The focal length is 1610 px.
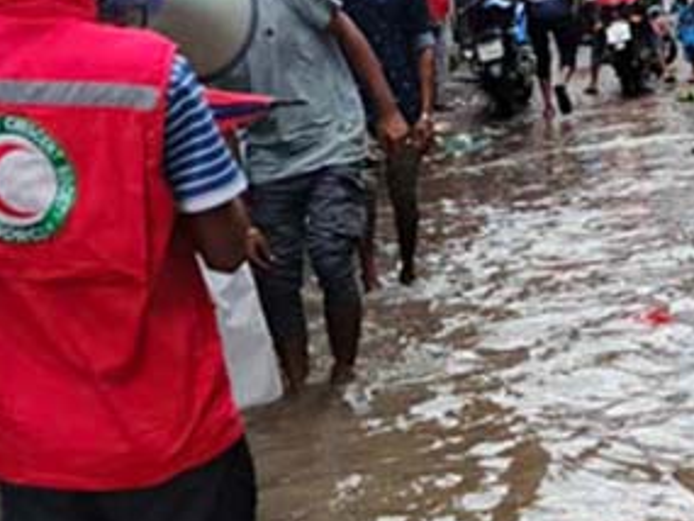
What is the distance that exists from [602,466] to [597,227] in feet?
12.4

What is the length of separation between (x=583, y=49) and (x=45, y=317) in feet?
60.2

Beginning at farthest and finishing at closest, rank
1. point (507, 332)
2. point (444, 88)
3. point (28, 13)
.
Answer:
1. point (444, 88)
2. point (507, 332)
3. point (28, 13)

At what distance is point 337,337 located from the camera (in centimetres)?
514

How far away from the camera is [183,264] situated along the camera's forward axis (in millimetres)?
2231

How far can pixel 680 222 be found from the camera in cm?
768

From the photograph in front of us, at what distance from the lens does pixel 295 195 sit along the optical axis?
4871 mm

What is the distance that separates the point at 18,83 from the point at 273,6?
109 inches

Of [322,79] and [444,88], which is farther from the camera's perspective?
[444,88]

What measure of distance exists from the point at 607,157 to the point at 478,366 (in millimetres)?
5351

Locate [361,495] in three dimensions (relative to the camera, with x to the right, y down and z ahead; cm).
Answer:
(4, 60, 413)

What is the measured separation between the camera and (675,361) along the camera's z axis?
16.8 feet

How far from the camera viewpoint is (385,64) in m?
5.99

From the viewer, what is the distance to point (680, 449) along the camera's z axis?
13.8 ft

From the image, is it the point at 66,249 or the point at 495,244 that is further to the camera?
the point at 495,244

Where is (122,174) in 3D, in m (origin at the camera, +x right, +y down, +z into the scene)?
(-0.28, -0.11, 2.07)

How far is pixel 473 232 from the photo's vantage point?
26.6 ft

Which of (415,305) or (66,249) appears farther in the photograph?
(415,305)

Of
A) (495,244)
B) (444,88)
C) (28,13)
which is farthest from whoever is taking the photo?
(444,88)

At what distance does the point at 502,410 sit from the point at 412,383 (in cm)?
49

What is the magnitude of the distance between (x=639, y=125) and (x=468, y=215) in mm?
3876

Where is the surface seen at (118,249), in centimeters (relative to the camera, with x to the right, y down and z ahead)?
(-29, -1, 210)

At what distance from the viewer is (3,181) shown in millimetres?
2107
